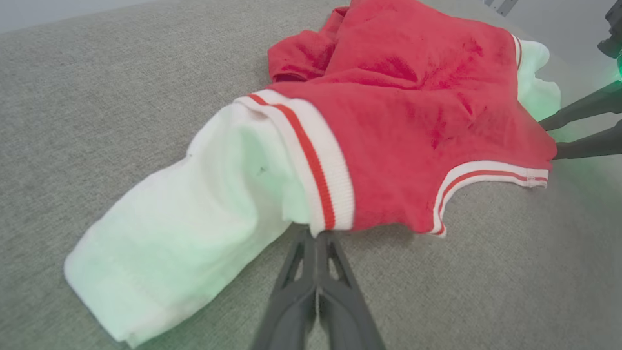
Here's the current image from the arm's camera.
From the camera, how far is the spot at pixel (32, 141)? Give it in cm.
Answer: approx. 16.4 centimeters
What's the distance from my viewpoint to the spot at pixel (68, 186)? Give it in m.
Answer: approx. 0.154 meters
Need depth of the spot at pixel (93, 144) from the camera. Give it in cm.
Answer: approx. 17.0 centimeters
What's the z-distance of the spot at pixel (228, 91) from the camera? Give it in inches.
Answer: approx. 8.5 inches
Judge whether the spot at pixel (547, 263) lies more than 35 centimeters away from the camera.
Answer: no
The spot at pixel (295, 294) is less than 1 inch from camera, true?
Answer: no
